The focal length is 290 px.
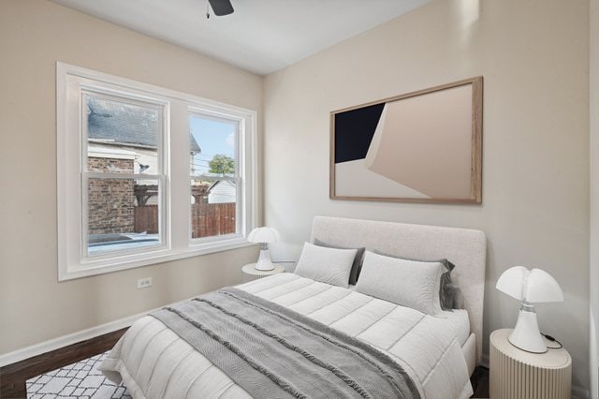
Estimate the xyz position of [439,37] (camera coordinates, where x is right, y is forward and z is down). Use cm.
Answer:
(118, 245, -136)

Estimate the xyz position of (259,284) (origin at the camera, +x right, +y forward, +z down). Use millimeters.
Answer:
(-349, 2551, 743)

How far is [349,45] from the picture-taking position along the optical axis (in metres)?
3.08

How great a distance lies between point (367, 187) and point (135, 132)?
252 centimetres

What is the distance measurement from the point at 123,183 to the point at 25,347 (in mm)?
1575

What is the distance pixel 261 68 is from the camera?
384cm

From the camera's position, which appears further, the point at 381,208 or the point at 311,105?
the point at 311,105

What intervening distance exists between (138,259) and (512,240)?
11.0 feet

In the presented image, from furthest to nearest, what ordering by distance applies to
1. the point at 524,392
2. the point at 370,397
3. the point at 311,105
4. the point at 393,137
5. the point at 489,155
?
1. the point at 311,105
2. the point at 393,137
3. the point at 489,155
4. the point at 524,392
5. the point at 370,397

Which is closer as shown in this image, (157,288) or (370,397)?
(370,397)

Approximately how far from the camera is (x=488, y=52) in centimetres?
221

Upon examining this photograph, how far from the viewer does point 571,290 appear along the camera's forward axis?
6.25 ft

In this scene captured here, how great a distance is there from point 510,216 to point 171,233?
10.6 feet

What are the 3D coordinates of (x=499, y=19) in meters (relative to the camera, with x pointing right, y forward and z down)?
(1.48, 2.16, -1.34)

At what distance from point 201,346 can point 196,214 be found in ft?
7.42

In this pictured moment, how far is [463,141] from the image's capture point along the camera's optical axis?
2.34 metres

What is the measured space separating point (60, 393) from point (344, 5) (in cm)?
367

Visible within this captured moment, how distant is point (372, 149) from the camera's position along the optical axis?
115 inches

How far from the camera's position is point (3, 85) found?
7.45 feet

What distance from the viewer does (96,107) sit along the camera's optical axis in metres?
2.84

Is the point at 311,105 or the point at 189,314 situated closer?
the point at 189,314

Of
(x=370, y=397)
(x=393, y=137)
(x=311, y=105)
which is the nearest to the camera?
(x=370, y=397)

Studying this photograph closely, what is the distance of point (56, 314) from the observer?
2537 mm
